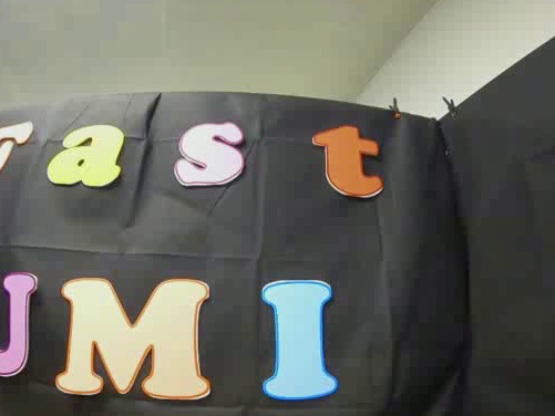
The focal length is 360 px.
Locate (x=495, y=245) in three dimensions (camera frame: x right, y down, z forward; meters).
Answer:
(0.614, 0.080, 0.860)

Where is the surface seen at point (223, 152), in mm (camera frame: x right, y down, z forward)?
(-163, -201, 1080)

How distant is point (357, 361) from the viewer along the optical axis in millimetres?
768

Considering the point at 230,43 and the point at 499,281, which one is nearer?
the point at 499,281

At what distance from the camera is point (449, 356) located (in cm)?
80.0

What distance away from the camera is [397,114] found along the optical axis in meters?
1.311

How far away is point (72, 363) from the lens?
2.207 feet

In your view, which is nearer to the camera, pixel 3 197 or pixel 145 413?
pixel 145 413

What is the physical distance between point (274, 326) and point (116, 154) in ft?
2.508

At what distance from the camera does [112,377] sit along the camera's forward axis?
2.198 feet

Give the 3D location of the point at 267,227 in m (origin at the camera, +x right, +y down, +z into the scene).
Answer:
(-0.026, 0.058, 0.942)

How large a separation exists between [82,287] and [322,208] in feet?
2.277

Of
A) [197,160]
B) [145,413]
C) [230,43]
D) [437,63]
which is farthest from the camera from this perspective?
[230,43]

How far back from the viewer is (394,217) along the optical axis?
1.013m

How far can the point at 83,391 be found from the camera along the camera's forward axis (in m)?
0.641

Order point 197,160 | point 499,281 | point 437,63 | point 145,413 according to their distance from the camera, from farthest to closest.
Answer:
point 437,63, point 197,160, point 499,281, point 145,413

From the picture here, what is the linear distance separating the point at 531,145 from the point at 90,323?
1293 mm

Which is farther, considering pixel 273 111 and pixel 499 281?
pixel 273 111

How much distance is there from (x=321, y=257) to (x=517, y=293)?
536 millimetres

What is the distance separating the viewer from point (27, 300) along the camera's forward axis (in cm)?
74.0

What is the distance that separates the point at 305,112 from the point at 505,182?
70.9 cm

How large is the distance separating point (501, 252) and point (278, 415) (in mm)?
761

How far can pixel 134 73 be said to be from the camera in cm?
253.3
